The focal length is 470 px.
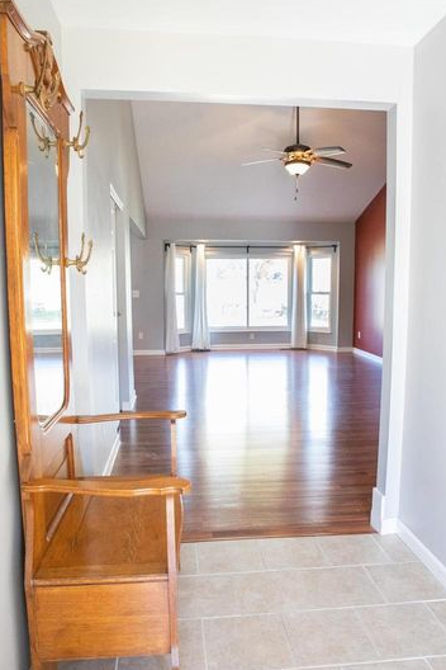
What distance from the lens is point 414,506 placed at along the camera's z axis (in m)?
2.27

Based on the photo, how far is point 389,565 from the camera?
84.8 inches

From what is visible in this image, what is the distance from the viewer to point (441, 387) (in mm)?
2035

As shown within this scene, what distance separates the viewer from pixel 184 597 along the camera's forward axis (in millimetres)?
1943

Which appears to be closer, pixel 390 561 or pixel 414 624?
pixel 414 624

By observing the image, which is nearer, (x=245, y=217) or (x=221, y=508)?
(x=221, y=508)

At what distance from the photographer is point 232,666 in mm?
1578

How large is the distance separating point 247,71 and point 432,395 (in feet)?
5.50

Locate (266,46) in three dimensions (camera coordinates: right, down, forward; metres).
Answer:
(0.20, -1.30, 2.16)

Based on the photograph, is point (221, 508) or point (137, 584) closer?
point (137, 584)

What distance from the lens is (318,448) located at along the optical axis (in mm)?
3753

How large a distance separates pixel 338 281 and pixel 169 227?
3419 millimetres

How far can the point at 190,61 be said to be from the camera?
6.96ft

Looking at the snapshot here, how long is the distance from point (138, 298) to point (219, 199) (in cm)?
232

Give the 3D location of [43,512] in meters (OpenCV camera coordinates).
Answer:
(-0.56, 0.55, 1.46)

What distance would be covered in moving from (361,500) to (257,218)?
6844mm

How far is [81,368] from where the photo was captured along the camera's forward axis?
2.22m

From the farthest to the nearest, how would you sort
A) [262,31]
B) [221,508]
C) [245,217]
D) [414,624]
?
[245,217] > [221,508] > [262,31] > [414,624]

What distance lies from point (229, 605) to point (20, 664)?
80cm

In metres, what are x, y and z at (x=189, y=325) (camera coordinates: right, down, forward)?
(-0.67, -0.19, 9.43)

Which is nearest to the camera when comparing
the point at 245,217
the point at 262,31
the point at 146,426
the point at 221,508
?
the point at 262,31

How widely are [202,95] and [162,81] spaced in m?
0.18

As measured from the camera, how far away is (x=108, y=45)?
2.09 metres
